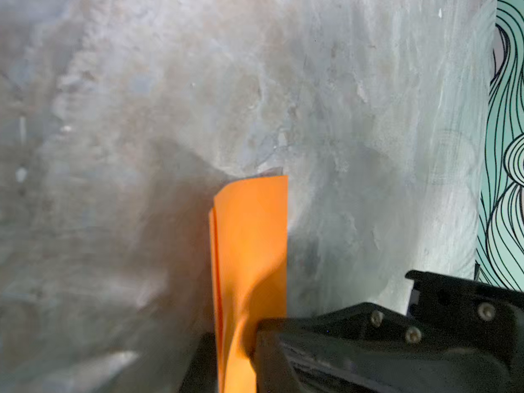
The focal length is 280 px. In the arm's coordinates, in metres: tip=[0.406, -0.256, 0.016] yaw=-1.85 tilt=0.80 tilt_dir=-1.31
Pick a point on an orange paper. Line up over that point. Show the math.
Orange paper: at (250, 211)
Spot straight below the gripper: (227, 338)
Error right in the picture ≈ 0.012 m
Error up in the picture ≈ 0.041 m
Picture right, in the arm's axes = (cos(yaw), sin(yaw)) = (cos(-1.85), sin(-1.85)) = (-0.276, -0.961)
Picture up, in the arm's axes = (-sin(yaw), cos(yaw)) = (0.961, -0.276)
Move = error right × picture right + error up × picture up = 0.012 × (-0.276, -0.961) + 0.041 × (0.961, -0.276) = (0.036, -0.023) m
Target = tip + move = (0.406, -0.256) + (0.036, -0.023) = (0.442, -0.279) m
Length of the move = √(0.036² + (-0.023)²) = 0.043 m
Lined up to begin with (within 0.02 m)? 0.043 ≥ 0.02, so no
